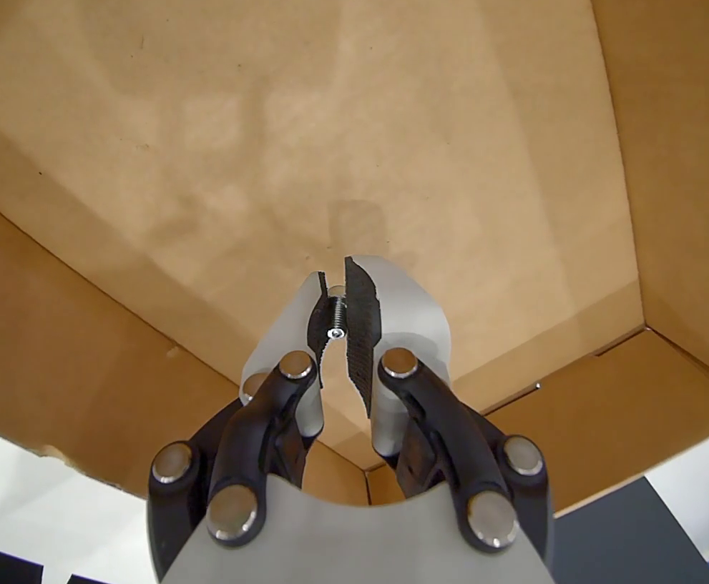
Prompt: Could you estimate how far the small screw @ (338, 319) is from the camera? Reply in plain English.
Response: The camera is 12.2 cm from the small screw @ (338, 319).

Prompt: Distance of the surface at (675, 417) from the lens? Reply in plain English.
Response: The depth is 16.0 cm.

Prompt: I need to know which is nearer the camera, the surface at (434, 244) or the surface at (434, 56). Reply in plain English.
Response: Pretty sure it's the surface at (434, 56).

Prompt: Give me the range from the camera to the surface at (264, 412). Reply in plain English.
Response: I'd say 7.7 cm.

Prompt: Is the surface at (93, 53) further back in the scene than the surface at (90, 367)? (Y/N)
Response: N

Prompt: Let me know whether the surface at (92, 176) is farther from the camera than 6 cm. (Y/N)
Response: Y

